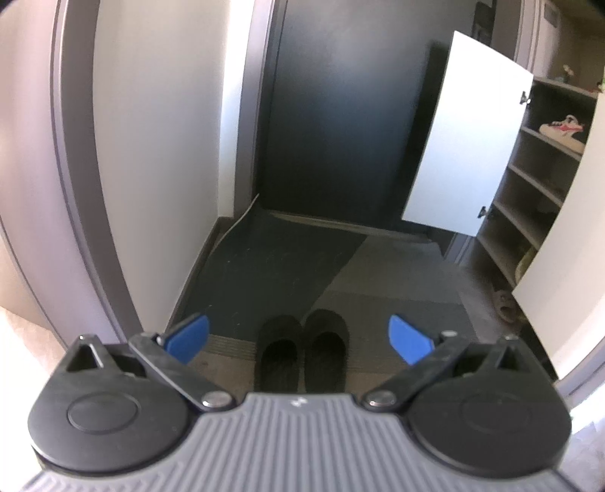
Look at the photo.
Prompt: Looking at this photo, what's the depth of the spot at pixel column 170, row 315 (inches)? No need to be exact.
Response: 27 inches

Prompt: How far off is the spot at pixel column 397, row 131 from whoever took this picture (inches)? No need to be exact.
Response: 41 inches

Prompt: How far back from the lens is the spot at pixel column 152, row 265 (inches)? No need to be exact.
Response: 22 inches

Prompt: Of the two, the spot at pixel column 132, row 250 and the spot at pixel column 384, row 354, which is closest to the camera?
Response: the spot at pixel column 132, row 250

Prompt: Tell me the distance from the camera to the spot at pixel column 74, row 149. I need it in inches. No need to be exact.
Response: 9 inches

